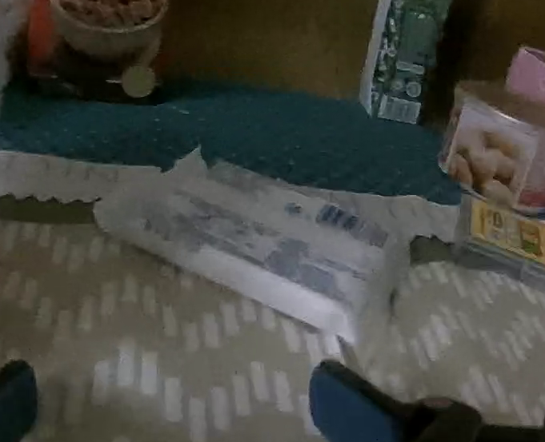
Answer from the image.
Measured from the camera, the flat plastic-wrapped pack at (x=251, y=244) is 22 cm away.
Between the yellow card packet at (x=535, y=244) and the can at (x=511, y=148), the one that comes first in depth is the yellow card packet.
The patterned cloth at (x=167, y=380) appears at a camera distance of 17 cm.
In terms of distance to the camera, between the teal mat at (x=247, y=132) and the green carton at (x=407, y=36) the larger belongs to the green carton.
The distance between the lens and the spot at pixel (x=65, y=412) is 15 cm.
